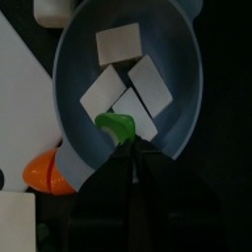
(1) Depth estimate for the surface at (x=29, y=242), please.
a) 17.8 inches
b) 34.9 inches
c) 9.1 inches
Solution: c) 9.1 inches
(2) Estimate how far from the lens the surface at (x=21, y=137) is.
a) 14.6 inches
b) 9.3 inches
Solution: b) 9.3 inches
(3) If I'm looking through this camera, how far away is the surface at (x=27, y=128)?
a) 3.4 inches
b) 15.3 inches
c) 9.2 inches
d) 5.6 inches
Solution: c) 9.2 inches
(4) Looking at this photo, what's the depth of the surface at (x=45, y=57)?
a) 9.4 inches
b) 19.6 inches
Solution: a) 9.4 inches
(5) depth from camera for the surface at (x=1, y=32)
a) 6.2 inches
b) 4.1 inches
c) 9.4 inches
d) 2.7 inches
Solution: c) 9.4 inches
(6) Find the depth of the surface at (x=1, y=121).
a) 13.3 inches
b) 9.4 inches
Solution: b) 9.4 inches
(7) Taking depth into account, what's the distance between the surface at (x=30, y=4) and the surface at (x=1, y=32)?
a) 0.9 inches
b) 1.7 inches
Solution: b) 1.7 inches
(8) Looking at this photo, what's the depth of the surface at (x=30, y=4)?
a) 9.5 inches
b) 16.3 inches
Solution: a) 9.5 inches
